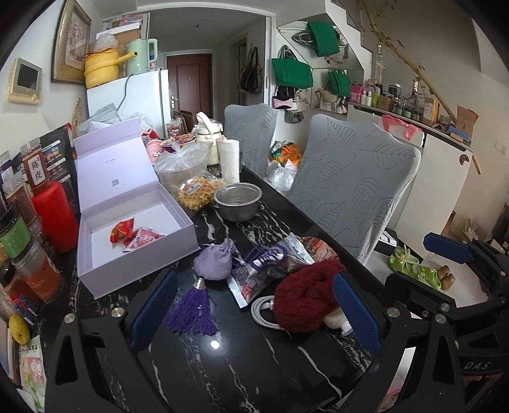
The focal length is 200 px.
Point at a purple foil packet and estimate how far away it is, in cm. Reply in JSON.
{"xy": [270, 267], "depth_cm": 25.7}
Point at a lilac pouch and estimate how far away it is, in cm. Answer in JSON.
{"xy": [213, 262], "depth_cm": 27.6}
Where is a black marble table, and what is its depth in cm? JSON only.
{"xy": [241, 365], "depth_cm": 17.9}
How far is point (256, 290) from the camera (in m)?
0.250
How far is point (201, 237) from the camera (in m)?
0.364
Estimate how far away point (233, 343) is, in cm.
20.3
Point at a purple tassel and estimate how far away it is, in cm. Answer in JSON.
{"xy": [191, 313], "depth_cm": 22.9}
